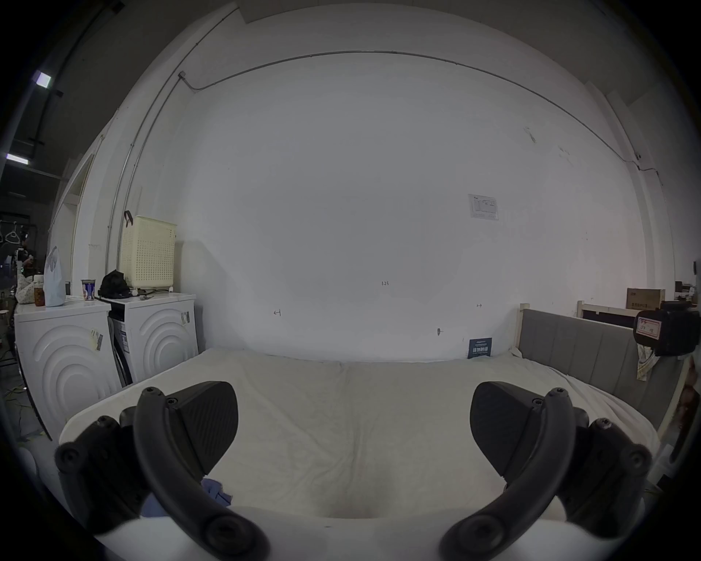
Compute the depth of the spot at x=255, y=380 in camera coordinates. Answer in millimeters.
801 millimeters
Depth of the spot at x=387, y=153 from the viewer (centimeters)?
117.2 centimeters
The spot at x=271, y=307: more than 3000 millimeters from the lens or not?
no
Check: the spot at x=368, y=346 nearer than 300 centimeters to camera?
yes
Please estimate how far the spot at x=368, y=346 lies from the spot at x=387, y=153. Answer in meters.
1.216 meters
